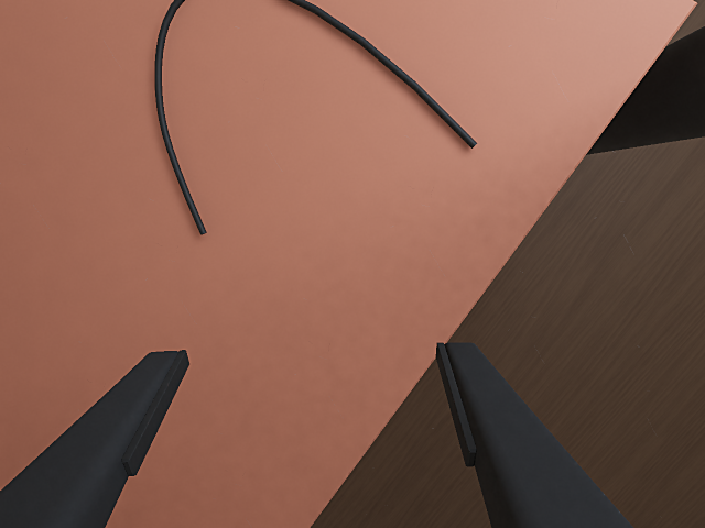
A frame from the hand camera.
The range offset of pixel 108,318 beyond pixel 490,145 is 3 inches.
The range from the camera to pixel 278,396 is 16 inches.
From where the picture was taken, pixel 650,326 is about 40 inches away.
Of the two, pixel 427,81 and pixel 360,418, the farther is pixel 360,418.
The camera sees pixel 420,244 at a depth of 14 inches.
